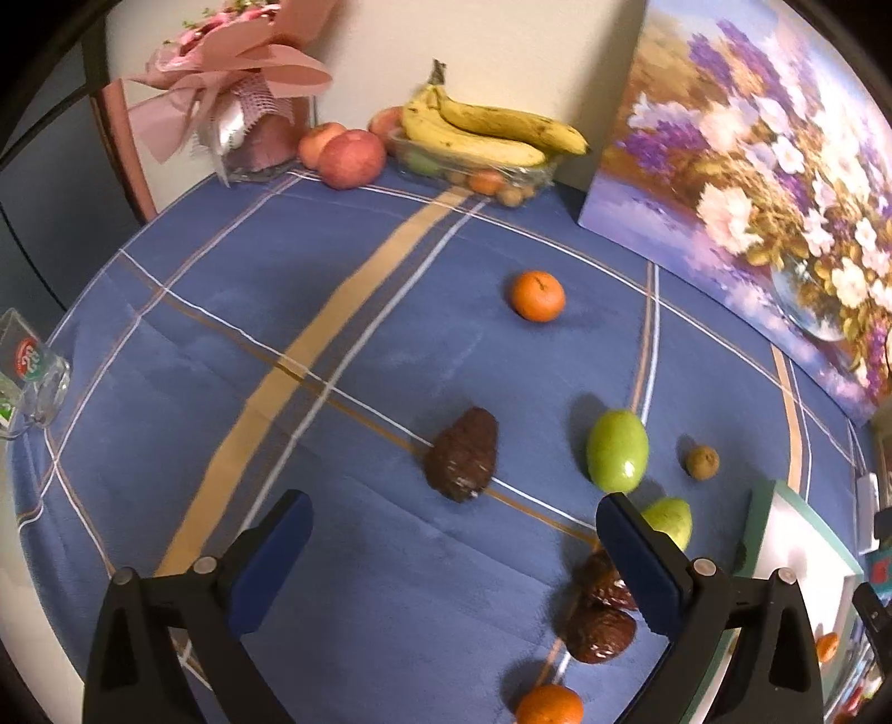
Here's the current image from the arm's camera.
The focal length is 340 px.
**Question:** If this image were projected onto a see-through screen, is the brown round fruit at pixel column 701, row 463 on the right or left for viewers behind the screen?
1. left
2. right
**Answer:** 1

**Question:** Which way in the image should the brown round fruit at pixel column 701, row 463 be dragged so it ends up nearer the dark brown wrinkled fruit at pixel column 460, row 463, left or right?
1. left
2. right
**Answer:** 1

